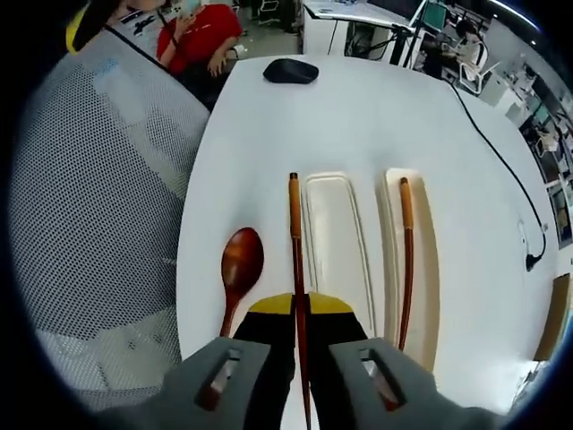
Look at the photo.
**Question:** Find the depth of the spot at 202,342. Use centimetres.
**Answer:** 14.0 centimetres

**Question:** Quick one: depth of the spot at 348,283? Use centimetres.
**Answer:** 16.2 centimetres

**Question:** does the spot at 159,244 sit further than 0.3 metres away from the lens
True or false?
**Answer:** false

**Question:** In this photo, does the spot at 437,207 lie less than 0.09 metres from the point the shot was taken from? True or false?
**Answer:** false

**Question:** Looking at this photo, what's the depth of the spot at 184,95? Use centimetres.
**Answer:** 20.7 centimetres

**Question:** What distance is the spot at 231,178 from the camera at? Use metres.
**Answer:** 0.208 metres

